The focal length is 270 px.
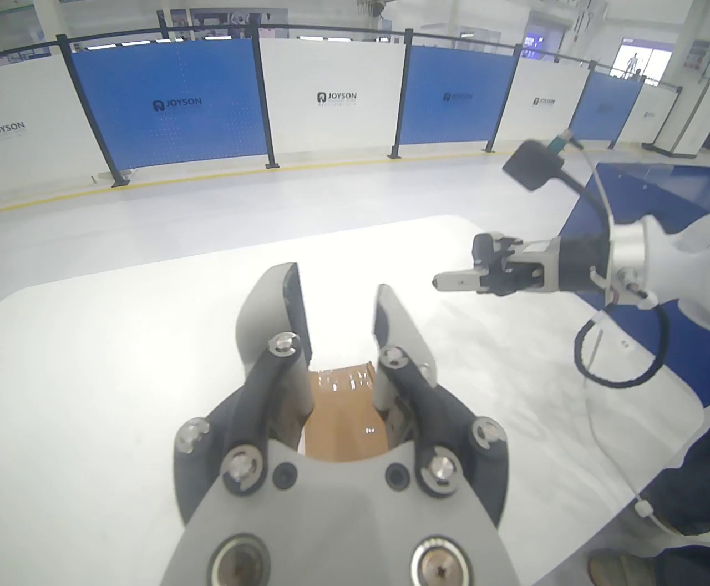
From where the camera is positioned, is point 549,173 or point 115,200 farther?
point 115,200

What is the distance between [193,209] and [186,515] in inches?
101.50

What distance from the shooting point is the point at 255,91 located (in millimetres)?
2472

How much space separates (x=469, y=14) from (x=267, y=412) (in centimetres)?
541.1

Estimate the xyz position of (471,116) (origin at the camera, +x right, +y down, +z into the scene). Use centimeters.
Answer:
(157.0, -219.7, 320.2)

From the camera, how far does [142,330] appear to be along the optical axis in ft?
1.272

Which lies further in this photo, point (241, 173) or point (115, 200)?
point (241, 173)

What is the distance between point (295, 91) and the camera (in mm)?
2559

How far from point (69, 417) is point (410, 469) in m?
0.420

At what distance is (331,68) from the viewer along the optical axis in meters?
2.504

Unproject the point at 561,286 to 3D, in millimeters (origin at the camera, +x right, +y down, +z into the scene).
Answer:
(207, -7, 245)

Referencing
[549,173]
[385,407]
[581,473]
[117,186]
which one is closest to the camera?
[385,407]

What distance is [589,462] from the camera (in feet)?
0.879

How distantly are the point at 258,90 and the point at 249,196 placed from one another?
1.068 metres

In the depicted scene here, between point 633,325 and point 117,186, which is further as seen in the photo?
point 117,186

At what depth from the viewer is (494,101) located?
315.6 centimetres

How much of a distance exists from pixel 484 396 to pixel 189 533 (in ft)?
1.170

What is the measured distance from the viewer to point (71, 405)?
297mm

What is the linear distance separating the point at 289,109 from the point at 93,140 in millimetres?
1875

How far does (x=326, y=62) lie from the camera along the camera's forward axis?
96.86 inches

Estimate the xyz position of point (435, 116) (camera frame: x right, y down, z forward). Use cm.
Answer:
(107.0, -209.5, 307.6)

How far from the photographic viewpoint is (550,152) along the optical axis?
0.686 ft

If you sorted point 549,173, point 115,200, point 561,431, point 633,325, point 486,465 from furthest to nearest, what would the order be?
point 115,200 > point 633,325 > point 561,431 > point 549,173 > point 486,465
